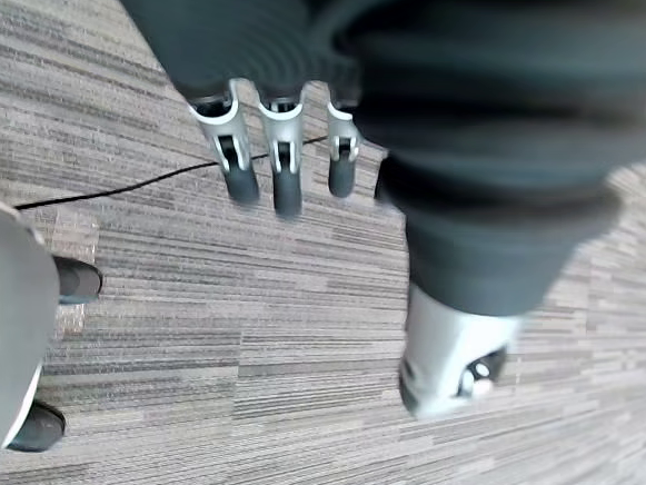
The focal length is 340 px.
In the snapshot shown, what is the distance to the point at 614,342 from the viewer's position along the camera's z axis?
4.887 feet

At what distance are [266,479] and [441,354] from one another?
70.7 centimetres

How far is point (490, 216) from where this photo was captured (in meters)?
0.065

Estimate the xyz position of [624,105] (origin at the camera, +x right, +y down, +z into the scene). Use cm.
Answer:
(4.8, -2.2, 5.5)

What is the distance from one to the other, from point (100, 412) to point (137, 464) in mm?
107

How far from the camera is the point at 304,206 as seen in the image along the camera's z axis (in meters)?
0.684

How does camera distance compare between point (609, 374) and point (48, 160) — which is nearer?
point (48, 160)

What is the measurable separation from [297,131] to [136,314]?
1.635ft

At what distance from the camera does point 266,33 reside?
71 mm

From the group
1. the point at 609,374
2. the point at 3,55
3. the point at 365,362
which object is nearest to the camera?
the point at 3,55

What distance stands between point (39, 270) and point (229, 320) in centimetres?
41.6

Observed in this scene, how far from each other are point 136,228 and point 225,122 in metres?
0.479

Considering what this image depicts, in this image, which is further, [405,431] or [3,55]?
[405,431]

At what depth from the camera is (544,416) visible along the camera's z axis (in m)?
1.163

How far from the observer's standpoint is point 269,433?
25.10 inches

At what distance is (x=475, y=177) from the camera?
0.065 metres

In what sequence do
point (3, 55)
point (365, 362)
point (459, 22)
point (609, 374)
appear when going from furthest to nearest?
point (609, 374)
point (365, 362)
point (3, 55)
point (459, 22)

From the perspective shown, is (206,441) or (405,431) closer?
(206,441)

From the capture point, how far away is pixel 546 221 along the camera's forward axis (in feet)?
0.208

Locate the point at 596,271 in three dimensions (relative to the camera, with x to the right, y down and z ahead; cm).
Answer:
(113.1, 12.3, 139.6)

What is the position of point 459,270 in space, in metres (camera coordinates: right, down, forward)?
(0.029, 0.006, 0.072)

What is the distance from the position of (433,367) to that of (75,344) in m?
0.568

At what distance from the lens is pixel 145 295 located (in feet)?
1.748
